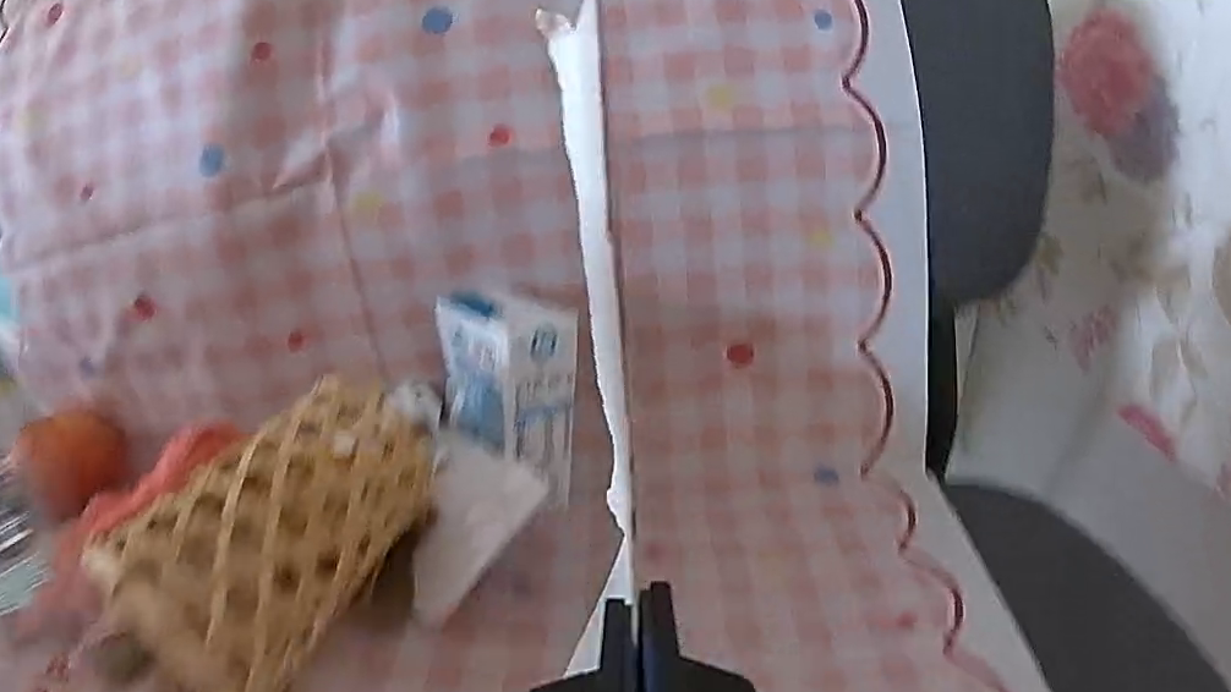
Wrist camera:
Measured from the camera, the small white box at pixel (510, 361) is 32.6cm away.
